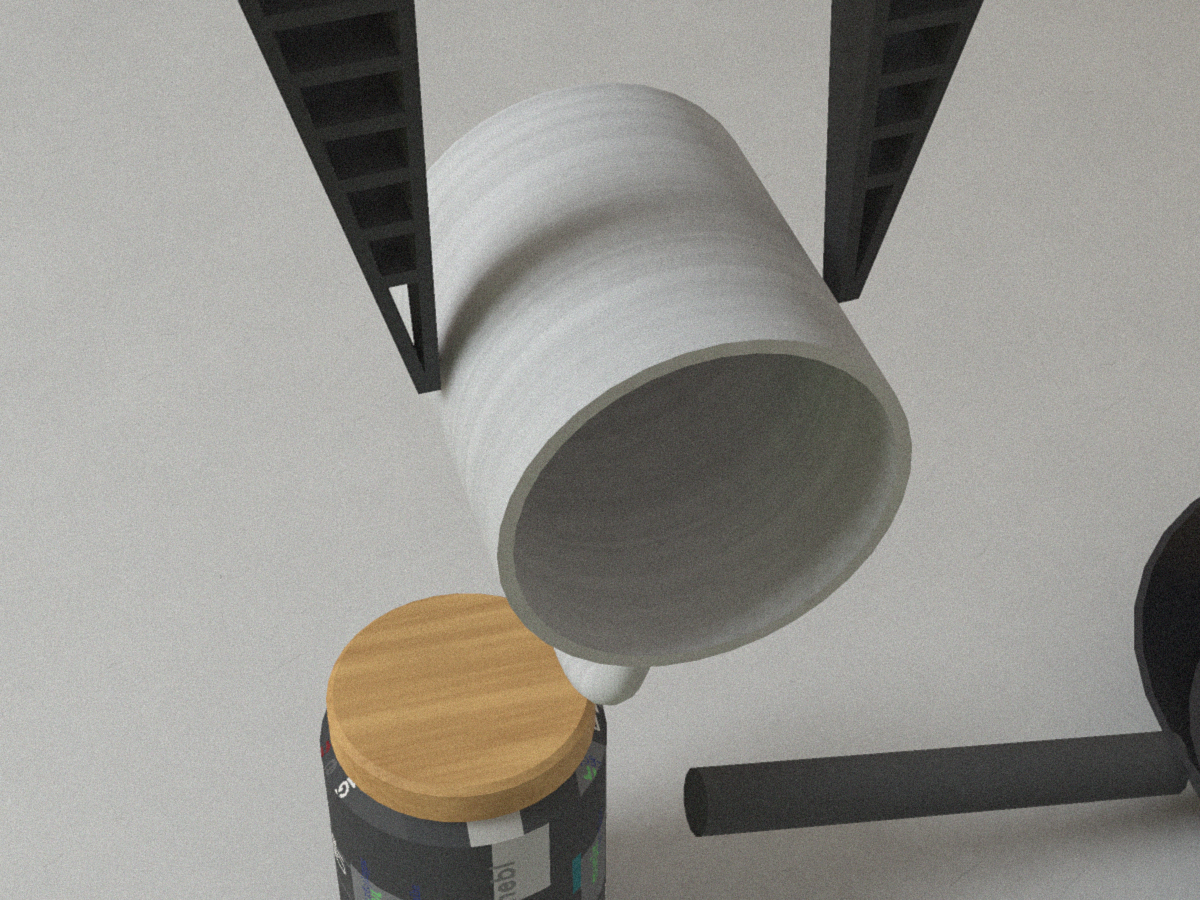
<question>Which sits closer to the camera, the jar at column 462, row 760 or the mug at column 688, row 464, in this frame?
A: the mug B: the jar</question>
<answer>A</answer>
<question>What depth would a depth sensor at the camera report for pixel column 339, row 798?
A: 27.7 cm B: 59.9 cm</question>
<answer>B</answer>
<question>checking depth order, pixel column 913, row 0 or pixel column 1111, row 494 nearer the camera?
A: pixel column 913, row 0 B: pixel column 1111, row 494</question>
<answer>A</answer>
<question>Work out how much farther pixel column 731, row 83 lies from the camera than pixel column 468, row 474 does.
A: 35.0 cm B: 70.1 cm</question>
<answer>B</answer>
